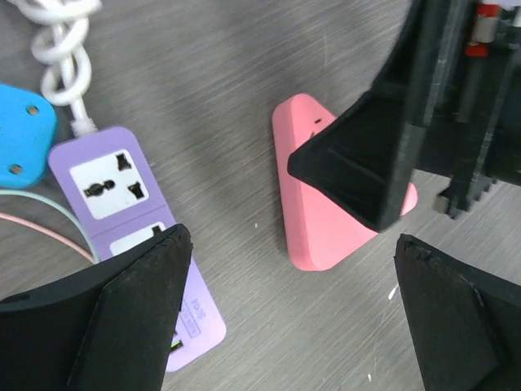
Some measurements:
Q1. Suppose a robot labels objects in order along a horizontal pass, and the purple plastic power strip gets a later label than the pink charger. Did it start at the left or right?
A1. Right

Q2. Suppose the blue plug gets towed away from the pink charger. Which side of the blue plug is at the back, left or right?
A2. Right

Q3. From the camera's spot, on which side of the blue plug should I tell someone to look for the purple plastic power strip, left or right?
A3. Right

